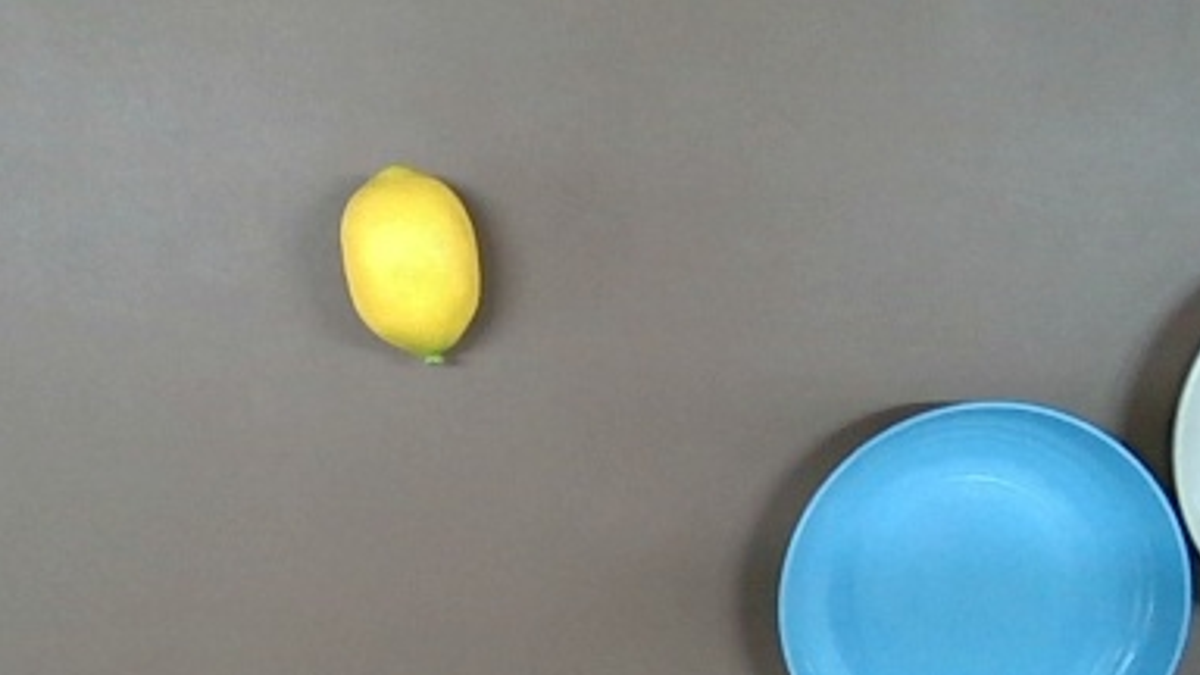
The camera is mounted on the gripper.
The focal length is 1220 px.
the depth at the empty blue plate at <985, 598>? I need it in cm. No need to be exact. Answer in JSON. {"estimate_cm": 59}
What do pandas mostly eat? Bamboo
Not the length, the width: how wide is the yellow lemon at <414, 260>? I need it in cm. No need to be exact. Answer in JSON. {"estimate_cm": 7}
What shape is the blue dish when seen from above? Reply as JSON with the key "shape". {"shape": "round"}
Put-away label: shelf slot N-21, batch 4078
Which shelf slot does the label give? Slot N-21
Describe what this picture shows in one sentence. A yellow lemon lies on a plain grey-brown surface, with an empty blue dish at the lower right and the edge of a pale object at the right side.
